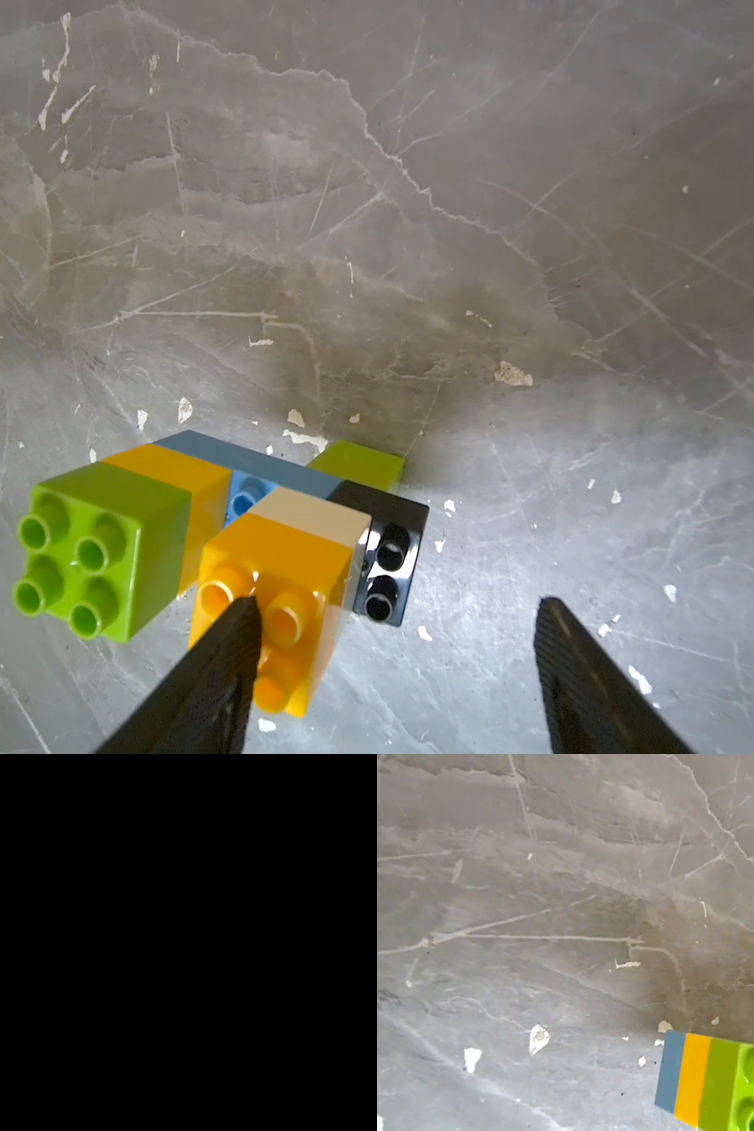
Input: Work out whether the spot at pixel column 391, row 1083 or the spot at pixel column 676, row 825 is the more distant one.
Output: the spot at pixel column 676, row 825
Input: Looking at this photo, what's the depth of the spot at pixel column 462, row 925 (mm)?
Output: 240 mm
Input: Is the spot at pixel column 431, row 925 more than 500 mm from where the picture was taken? (Y/N)
Output: N
Input: Find the distance between the spot at pixel column 431, row 972 and the camera. Give it in mm.
Output: 235 mm
Input: Determine whether the spot at pixel column 519, row 1007 is positioned at a distance of less than 100 mm from the camera. (Y/N)
Output: N
